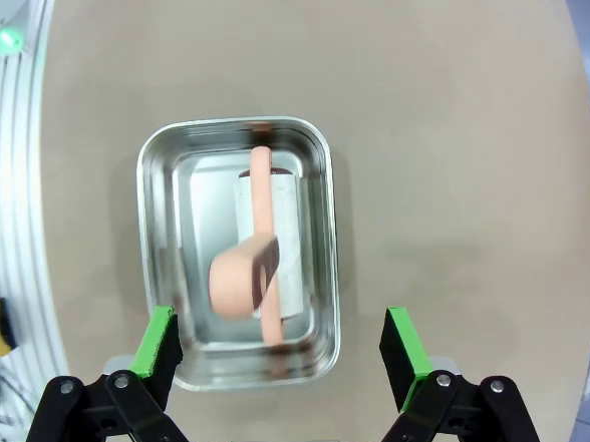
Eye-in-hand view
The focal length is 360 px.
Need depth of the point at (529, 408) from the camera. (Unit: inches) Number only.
12.7

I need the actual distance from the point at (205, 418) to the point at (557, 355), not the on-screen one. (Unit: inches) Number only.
15.2

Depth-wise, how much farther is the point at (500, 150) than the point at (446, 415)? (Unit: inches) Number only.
8.7

